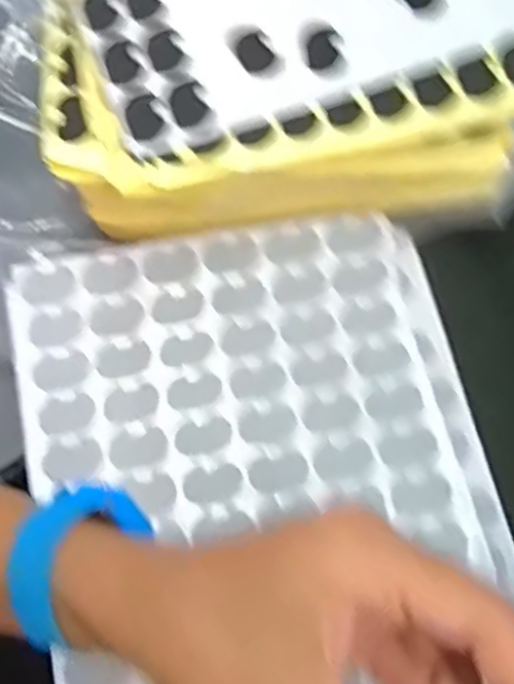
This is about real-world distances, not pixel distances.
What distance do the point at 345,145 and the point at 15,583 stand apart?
22.5 cm

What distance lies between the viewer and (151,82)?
1.108 ft

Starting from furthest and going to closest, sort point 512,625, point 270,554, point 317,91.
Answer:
point 317,91, point 270,554, point 512,625

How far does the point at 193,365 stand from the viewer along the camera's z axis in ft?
1.285

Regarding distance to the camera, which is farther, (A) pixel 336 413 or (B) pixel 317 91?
(A) pixel 336 413

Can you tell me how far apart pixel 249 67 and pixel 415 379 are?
177mm

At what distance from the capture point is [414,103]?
35.1cm

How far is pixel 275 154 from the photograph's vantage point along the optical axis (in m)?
0.339

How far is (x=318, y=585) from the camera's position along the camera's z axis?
22.0 cm

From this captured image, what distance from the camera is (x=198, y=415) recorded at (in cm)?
38.4

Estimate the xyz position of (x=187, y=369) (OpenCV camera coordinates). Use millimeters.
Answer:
(-36, 13, 391)

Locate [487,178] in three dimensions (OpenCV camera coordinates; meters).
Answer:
(0.112, -0.081, 0.377)

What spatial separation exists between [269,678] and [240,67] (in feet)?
0.829

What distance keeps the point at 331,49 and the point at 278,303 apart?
0.428ft

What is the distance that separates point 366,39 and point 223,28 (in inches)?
2.74

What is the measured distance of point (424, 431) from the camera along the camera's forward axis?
394mm

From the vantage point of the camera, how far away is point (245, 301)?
0.402 m

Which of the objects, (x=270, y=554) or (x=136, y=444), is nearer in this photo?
(x=270, y=554)

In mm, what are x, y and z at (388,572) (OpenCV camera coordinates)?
(34, 59, 216)

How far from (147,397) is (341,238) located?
128mm

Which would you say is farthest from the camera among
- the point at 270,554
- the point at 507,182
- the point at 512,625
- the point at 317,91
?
the point at 507,182

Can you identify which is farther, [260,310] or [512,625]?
[260,310]

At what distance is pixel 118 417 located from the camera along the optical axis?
14.88 inches
